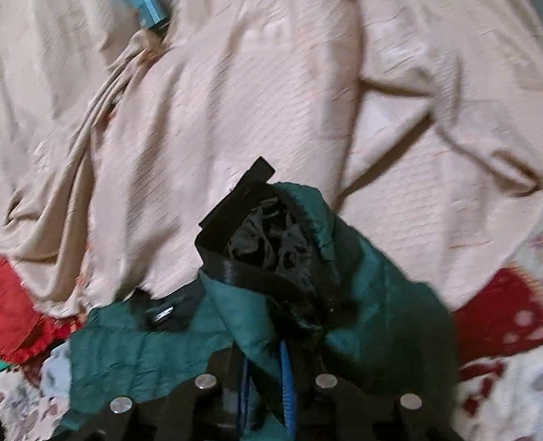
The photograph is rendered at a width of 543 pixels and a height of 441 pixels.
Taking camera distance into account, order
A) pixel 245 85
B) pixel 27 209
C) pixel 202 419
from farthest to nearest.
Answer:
pixel 27 209, pixel 245 85, pixel 202 419

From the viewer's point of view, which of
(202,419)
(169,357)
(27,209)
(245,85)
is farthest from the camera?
(27,209)

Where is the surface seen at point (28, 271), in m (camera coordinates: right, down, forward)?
(-0.644, 0.107, 0.507)

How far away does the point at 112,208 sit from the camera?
0.42 metres

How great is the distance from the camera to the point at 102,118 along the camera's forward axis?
0.45 m

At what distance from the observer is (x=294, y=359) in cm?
7.8

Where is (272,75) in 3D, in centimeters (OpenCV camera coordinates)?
(0.3, -21.2, 36.1)

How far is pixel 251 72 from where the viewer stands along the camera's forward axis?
375 millimetres

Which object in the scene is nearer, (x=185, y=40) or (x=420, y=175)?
(x=420, y=175)

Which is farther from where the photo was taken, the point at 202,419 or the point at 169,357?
the point at 169,357

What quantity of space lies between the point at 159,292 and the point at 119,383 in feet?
0.58

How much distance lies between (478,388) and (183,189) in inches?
20.23

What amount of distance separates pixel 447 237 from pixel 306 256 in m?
0.28

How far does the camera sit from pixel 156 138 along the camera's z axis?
42.3 centimetres

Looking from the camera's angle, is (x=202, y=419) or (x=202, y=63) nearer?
(x=202, y=419)

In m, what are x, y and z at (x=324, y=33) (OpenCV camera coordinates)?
(0.071, -0.254, 0.302)

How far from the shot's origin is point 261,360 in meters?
0.08

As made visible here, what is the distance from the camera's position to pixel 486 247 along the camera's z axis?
28.4 cm

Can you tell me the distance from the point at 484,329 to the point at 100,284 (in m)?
0.66

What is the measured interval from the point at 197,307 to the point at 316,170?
0.25m

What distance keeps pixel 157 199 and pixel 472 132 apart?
19.33 inches

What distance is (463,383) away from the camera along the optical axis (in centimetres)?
22.1

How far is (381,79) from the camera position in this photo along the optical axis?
0.31 meters
